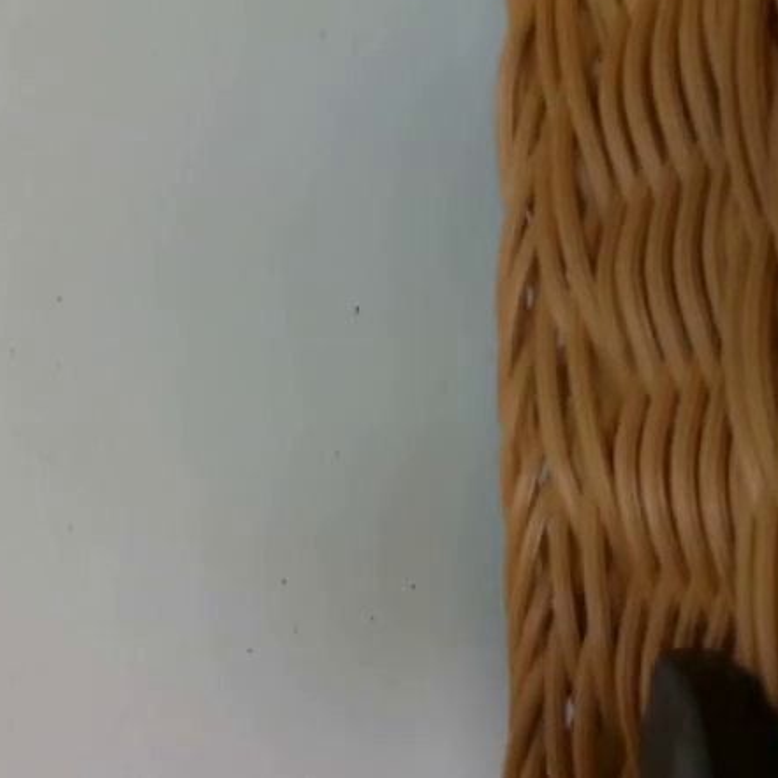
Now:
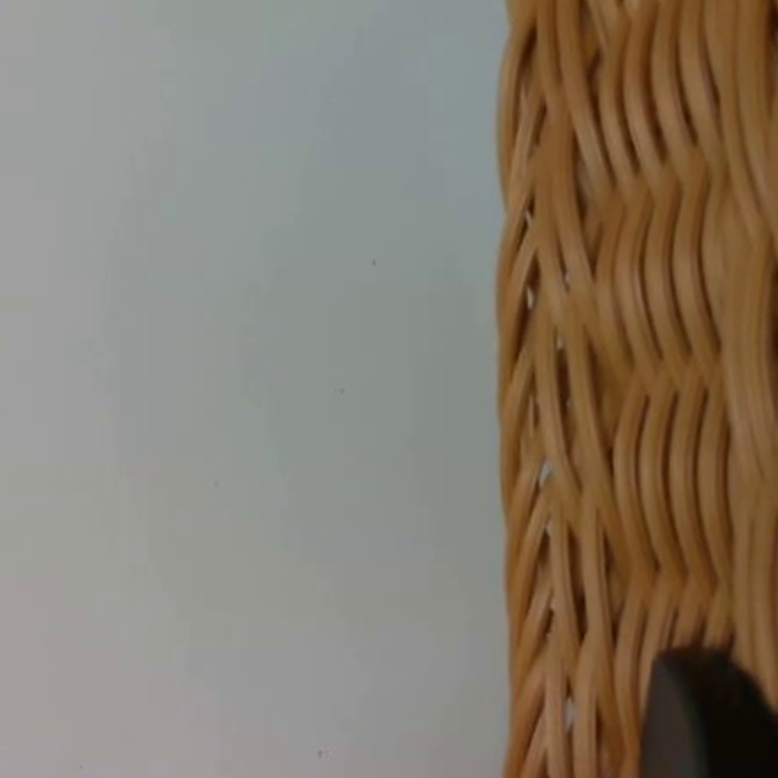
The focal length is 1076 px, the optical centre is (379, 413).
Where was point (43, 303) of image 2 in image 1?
out of view
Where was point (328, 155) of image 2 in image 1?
out of view
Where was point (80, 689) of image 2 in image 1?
out of view
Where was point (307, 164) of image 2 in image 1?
out of view
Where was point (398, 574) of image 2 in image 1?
[124, 67]
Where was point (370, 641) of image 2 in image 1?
[96, 148]
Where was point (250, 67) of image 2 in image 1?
out of view
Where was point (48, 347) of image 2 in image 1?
out of view
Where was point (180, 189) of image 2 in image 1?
out of view
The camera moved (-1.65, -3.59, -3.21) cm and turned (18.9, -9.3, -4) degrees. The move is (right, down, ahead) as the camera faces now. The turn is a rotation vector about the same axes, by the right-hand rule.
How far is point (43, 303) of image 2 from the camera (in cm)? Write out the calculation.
In image 1: out of view, so can't triangulate
Depth by eye ≈ 24.2 cm
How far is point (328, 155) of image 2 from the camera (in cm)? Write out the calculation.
In image 1: out of view, so can't triangulate
Depth by eye ≈ 28.7 cm
